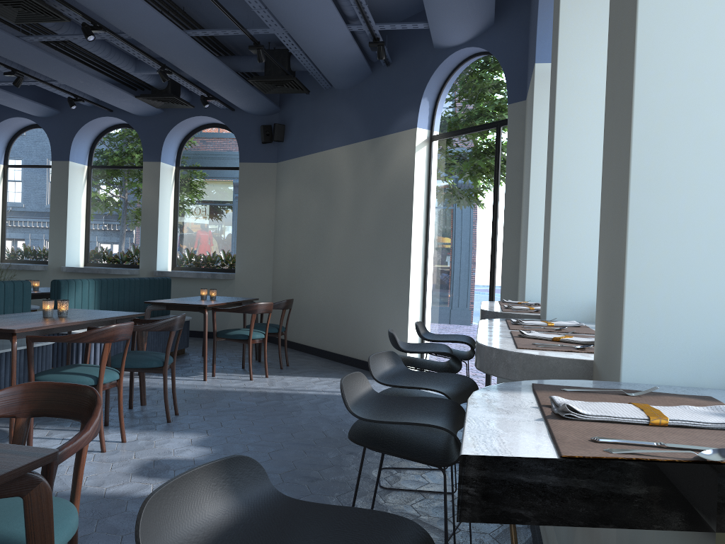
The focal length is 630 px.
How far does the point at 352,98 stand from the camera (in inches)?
302

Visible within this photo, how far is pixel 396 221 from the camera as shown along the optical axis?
6.87 m

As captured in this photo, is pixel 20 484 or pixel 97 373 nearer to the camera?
pixel 20 484

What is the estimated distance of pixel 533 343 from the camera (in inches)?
72.3

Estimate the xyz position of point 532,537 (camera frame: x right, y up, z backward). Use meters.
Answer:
(0.78, -1.21, -2.88)

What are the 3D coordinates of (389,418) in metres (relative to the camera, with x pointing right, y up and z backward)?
(0.09, -0.46, -1.97)

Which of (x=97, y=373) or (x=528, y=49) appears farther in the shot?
(x=528, y=49)

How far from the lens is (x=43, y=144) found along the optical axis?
10687mm

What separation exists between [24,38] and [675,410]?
7552mm

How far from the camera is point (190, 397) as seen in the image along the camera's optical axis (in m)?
5.50

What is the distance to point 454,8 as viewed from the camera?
522 centimetres

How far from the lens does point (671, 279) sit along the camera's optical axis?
127 centimetres

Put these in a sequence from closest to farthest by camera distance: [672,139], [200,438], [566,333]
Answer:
1. [672,139]
2. [566,333]
3. [200,438]

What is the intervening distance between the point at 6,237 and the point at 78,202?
65.1 inches

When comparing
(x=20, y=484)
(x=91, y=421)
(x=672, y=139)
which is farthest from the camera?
(x=91, y=421)

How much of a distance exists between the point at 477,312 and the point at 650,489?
5.26 metres

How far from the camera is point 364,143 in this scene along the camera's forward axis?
24.4ft

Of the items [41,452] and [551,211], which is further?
[551,211]

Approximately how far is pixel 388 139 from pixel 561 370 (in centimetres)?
568

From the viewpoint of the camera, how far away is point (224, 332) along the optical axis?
646 cm

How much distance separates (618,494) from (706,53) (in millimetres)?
905

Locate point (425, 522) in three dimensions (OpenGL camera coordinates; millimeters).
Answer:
(303, -1196, -3000)

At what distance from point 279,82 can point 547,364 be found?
21.8 ft
